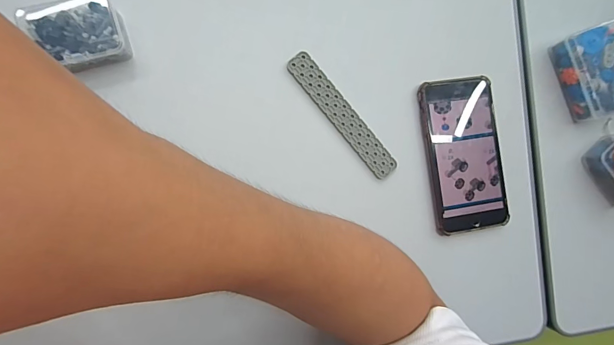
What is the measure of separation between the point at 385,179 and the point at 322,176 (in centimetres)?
6.5

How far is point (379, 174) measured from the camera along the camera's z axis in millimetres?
369

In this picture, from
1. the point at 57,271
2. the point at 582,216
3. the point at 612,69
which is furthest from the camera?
the point at 582,216

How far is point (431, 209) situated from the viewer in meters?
0.38

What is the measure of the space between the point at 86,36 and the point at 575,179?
52.4 cm

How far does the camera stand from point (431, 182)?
377 mm

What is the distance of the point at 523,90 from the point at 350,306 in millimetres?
327

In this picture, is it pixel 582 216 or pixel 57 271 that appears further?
pixel 582 216

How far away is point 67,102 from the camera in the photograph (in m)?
0.08

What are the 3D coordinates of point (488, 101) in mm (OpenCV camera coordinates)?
(191, -75, 376)

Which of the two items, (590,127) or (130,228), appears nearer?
(130,228)

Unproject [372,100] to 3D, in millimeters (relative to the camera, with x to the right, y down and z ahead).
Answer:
(68, -74, 368)

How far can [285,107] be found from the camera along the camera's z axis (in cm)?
36.4

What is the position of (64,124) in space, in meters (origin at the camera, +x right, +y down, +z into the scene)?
(-0.051, -0.010, 0.079)

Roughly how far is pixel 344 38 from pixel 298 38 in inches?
1.84

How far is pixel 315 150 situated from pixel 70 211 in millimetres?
299

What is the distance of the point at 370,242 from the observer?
0.705ft

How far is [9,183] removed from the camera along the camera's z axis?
0.07m

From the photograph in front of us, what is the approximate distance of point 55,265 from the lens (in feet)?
0.25

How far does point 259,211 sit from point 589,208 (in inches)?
17.98

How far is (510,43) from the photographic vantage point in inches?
14.68

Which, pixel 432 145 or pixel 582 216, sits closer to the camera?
pixel 432 145

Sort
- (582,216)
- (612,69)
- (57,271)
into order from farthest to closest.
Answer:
(582,216)
(612,69)
(57,271)
